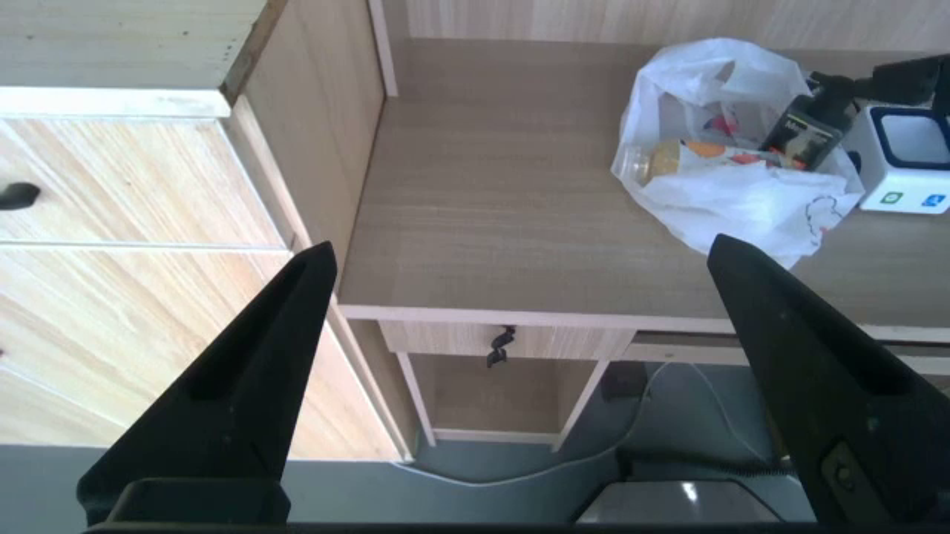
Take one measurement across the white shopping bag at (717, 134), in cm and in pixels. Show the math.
Real span ≈ 26.7 cm
Edge pixels: (642, 68), (828, 230)
Span in pixels = √((828 − 642)² + (230 − 68)²) = 247 px
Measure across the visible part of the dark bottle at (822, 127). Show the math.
Real span ≈ 6.0 cm
Edge pixels: (792, 104), (840, 140)
Span in pixels = √((840 − 792)² + (140 − 104)²) = 60 px
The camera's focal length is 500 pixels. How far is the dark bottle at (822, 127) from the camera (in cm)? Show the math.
Distance from the camera = focal length × real span ÷ span in pixels = 500 × 6.0 ÷ 60 = 50.0 cm
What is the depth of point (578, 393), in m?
0.814
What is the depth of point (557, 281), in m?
0.509
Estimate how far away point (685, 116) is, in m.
0.642
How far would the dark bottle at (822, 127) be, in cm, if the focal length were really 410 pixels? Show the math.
Distance from the camera = focal length × real span ÷ span in pixels = 410 × 6.0 ÷ 60 = 41.0 cm
